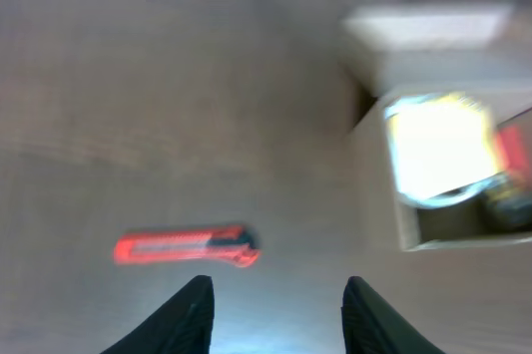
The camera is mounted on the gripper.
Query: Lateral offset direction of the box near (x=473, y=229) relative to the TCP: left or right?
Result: right
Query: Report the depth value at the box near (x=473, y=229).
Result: about 37.0cm
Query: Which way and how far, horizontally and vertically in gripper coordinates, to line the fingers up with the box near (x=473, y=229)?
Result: right 22.8cm and down 14.2cm
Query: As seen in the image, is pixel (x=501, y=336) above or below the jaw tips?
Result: below
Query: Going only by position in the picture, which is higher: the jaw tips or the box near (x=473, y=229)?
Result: the box near (x=473, y=229)
